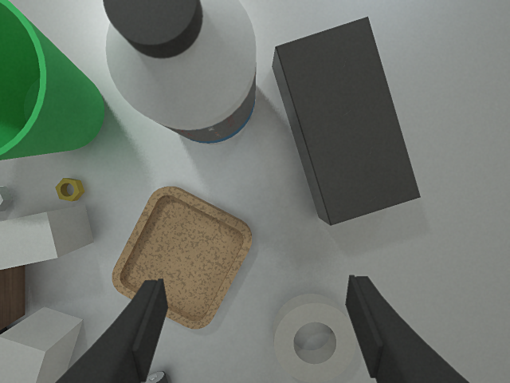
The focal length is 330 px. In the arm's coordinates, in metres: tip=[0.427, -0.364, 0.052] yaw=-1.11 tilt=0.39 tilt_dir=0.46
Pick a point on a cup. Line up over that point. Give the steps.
Cup: pixel (60, 97)
Going straight down, the gripper lands at: (255, 239)
Error right in the image: about -0.104 m
Error up in the image: about 0.095 m
Image right, in the arm's axes = (cos(yaw), sin(yaw)) = (cos(-1.11), sin(-1.11)) = (0.445, -0.896)
Image up, in the arm's axes = (-sin(yaw), cos(yaw)) = (0.896, 0.445)
Move = error right * image right + error up * image up = -0.104 * (0.445, -0.896) + 0.095 * (0.896, 0.445) = (0.039, 0.135) m
Target = tip + move = (0.427, -0.364) + (0.039, 0.135) = (0.466, -0.229) m
Distance to move = sqrt(0.039^2 + 0.135^2) = 0.141 m
Lined up before moving (within 0.02 m)? 0.141 >= 0.02, so no
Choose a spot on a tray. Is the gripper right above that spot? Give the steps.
Tray: pixel (184, 255)
Going straight down, the gripper lands at: (255, 239)
Error right in the image: about -0.055 m
Error up in the image: about -0.010 m
Image right, in the arm's axes = (cos(yaw), sin(yaw)) = (cos(-1.11), sin(-1.11)) = (0.445, -0.896)
Image up, in the arm's axes = (-sin(yaw), cos(yaw)) = (0.896, 0.445)
Move = error right * image right + error up * image up = -0.055 * (0.445, -0.896) + (-0.010) * (0.896, 0.445) = (-0.033, 0.045) m
Target = tip + move = (0.427, -0.364) + (-0.033, 0.045) = (0.394, -0.319) m
Distance to move = sqrt((-0.033)^2 + 0.045^2) = 0.056 m
Lined up (within 0.02 m)? 0.056 >= 0.02, so no
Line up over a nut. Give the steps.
Nut: pixel (64, 191)
Going straight down, the gripper lands at: (255, 239)
Error right in the image: about -0.146 m
Error up in the image: about 0.041 m
Image right, in the arm's axes = (cos(yaw), sin(yaw)) = (cos(-1.11), sin(-1.11)) = (0.445, -0.896)
Image up, in the arm's axes = (-sin(yaw), cos(yaw)) = (0.896, 0.445)
Move = error right * image right + error up * image up = -0.146 * (0.445, -0.896) + 0.041 * (0.896, 0.445) = (-0.028, 0.149) m
Target = tip + move = (0.427, -0.364) + (-0.028, 0.149) = (0.399, -0.215) m
Distance to move = sqrt((-0.028)^2 + 0.149^2) = 0.152 m
Lined up before moving (within 0.02 m)? 0.152 >= 0.02, so no
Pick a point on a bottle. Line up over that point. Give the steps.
Bottle: pixel (185, 64)
Going straight down, the gripper lands at: (255, 239)
Error right in the image: about -0.026 m
Error up in the image: about 0.094 m
Image right, in the arm's axes = (cos(yaw), sin(yaw)) = (cos(-1.11), sin(-1.11)) = (0.445, -0.896)
Image up, in the arm's axes = (-sin(yaw), cos(yaw)) = (0.896, 0.445)
Move = error right * image right + error up * image up = -0.026 * (0.445, -0.896) + 0.094 * (0.896, 0.445) = (0.073, 0.065) m
Target = tip + move = (0.427, -0.364) + (0.073, 0.065) = (0.500, -0.299) m
Distance to move = sqrt(0.073^2 + 0.065^2) = 0.098 m
Lined up before moving (within 0.02 m)? 0.098 >= 0.02, so no
